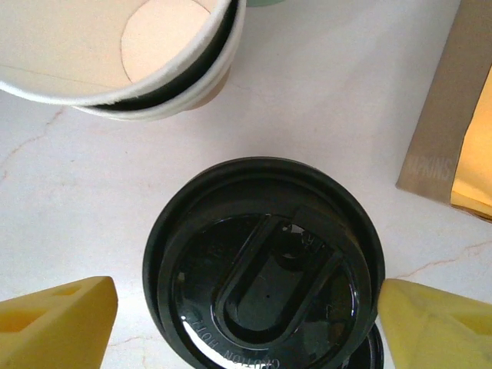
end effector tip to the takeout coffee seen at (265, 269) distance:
0.009 m
